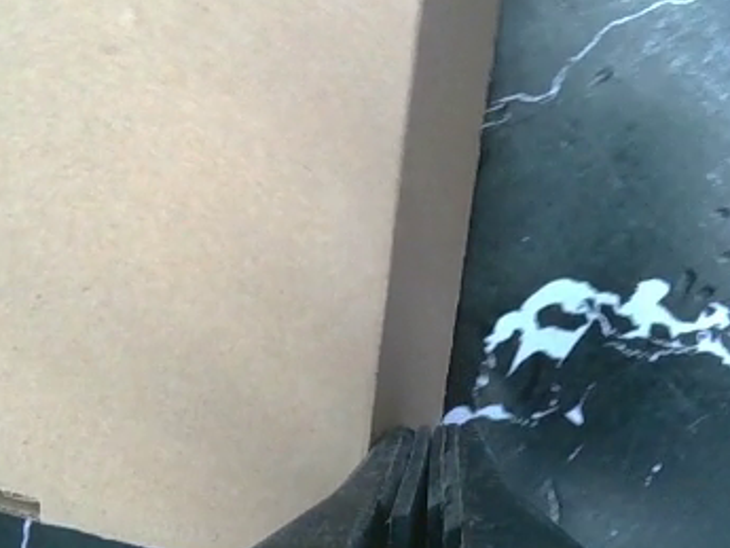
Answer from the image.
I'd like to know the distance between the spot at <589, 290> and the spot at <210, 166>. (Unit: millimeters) I'd say 89 millimeters.
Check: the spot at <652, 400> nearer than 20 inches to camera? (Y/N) Y
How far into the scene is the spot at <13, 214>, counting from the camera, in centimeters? Estimated at 14.9 centimeters.
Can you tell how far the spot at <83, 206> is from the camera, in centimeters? I'd say 14.4 centimeters.
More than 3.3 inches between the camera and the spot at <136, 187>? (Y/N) Y
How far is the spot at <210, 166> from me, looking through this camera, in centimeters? Roughly 13.6 centimeters.
